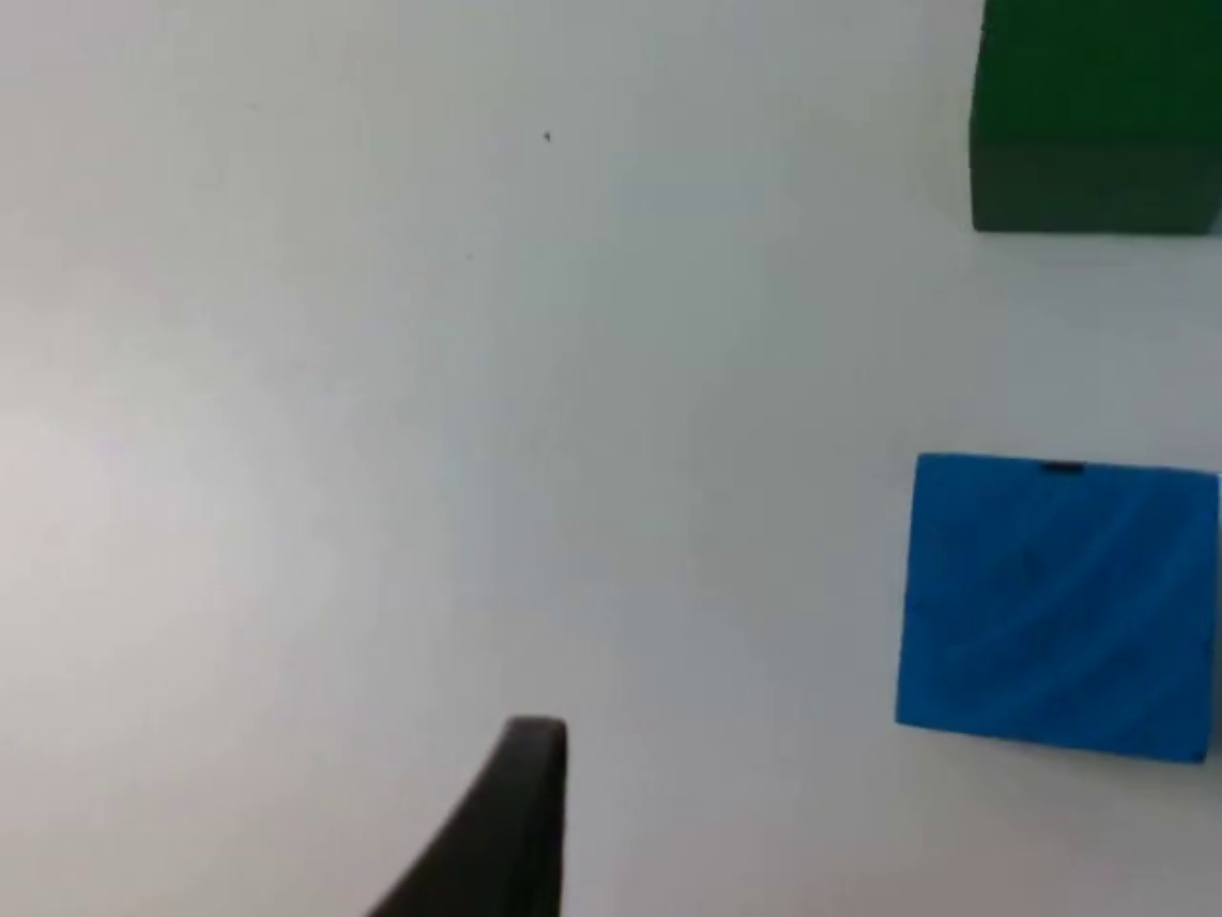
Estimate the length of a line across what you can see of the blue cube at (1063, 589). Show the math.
Real size ≈ 4.8 cm
Edge pixels: (1051, 746), (1073, 462)
Apparent size = sqrt((1073 - 1051)^2 + (746 - 462)^2) = 285 px
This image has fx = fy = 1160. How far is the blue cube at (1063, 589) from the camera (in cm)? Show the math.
Distance from the camera = focal length * real size / apparent size = 1160 * 4.8 / 285 = 19.5 cm
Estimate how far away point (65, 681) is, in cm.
33.0
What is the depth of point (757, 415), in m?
0.28
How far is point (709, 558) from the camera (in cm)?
27.9
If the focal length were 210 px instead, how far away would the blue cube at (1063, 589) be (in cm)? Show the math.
Distance from the camera = focal length * real size / apparent size = 210 * 4.8 / 285 = 3.5 cm
